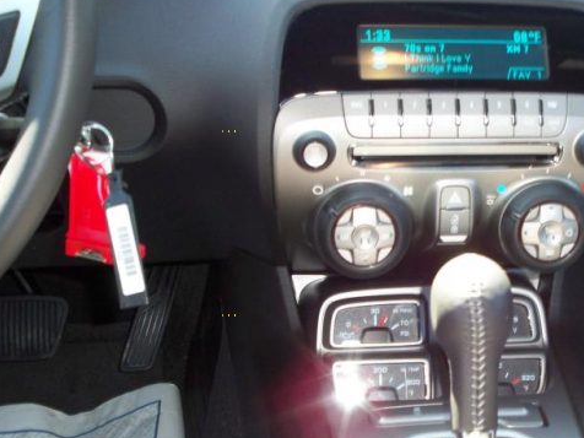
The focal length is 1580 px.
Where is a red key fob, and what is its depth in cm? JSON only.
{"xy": [88, 212], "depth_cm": 107.3}
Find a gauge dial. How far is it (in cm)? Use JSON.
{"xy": [382, 380], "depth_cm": 121.1}
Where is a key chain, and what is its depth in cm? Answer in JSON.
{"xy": [104, 214], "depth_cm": 106.7}
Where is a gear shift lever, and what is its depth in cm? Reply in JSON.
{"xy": [471, 346], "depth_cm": 107.1}
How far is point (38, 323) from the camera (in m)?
1.452
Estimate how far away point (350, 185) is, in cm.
117.8
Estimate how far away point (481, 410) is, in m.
1.087
